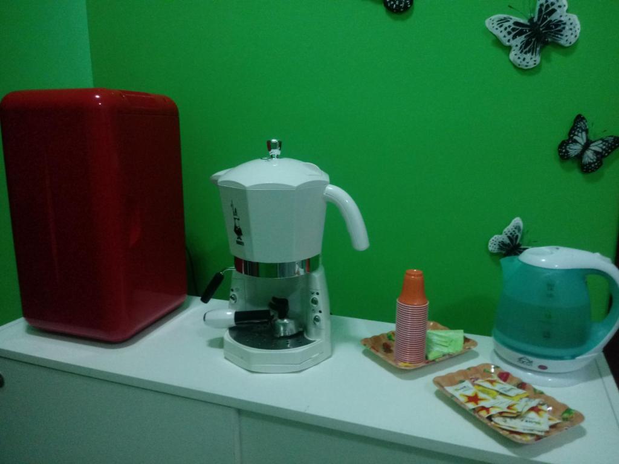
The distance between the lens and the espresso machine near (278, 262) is 36.7 inches.
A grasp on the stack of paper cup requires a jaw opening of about 2.0 inches.
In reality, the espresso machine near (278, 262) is 9.4 inches wide.
